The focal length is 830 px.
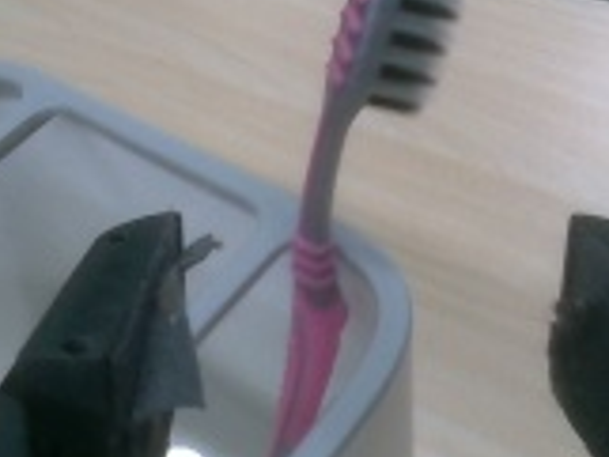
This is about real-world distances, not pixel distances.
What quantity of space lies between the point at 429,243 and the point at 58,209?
0.135 metres

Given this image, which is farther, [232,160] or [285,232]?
[232,160]

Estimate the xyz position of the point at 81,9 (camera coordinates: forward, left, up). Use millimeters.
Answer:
(419, 114, 113)

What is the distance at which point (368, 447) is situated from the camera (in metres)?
0.143

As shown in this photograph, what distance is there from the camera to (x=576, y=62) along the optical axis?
34.9cm

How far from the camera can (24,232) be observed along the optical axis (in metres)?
0.219

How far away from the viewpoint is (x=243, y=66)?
37.4 centimetres

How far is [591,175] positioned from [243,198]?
183 millimetres

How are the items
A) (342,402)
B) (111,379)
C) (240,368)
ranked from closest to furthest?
1. (111,379)
2. (342,402)
3. (240,368)

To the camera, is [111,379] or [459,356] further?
[459,356]

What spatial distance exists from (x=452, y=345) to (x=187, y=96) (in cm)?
16.9

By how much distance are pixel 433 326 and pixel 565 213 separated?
0.068 m

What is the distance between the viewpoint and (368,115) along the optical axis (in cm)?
34.4

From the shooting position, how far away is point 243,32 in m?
0.390

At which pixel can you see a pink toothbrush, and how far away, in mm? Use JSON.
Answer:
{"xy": [330, 258], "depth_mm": 156}

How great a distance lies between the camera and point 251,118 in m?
0.352

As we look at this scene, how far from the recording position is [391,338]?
5.61 inches

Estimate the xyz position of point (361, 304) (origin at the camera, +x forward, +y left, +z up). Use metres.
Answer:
(0.153, -0.011, -0.014)
